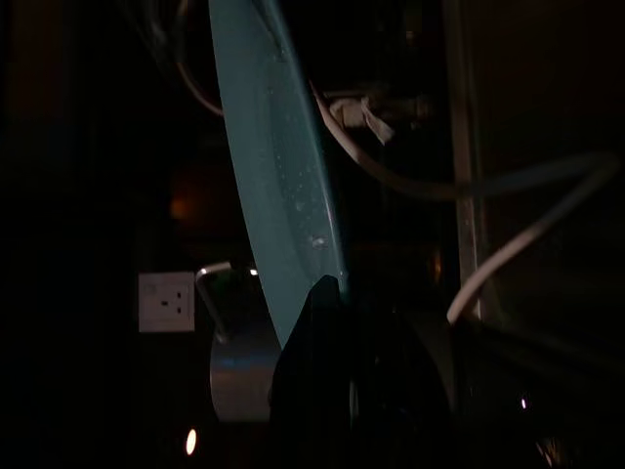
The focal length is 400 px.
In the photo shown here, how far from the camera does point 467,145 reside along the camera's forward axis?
1.448 ft

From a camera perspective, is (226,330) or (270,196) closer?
(270,196)

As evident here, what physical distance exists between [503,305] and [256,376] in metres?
0.25

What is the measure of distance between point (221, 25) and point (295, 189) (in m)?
0.09

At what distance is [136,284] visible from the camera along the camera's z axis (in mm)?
545

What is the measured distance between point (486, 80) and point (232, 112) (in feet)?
1.13

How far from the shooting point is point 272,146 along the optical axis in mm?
195

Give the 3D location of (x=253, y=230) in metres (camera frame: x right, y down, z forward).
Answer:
(-0.037, -0.001, 0.238)

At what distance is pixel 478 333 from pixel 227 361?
0.824 ft

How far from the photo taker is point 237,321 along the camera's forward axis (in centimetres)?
41.8

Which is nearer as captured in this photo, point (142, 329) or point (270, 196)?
point (270, 196)

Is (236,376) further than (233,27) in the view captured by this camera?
Yes

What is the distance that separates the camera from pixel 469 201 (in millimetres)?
420

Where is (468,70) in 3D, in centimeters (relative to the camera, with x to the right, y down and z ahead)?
(17.6, -18.4, 45.1)

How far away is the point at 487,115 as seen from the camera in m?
0.44

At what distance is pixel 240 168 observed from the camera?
234mm

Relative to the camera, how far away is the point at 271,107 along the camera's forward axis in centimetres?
18.3

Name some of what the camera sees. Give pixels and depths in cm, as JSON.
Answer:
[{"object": "plate", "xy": [269, 176], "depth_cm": 20.7}]
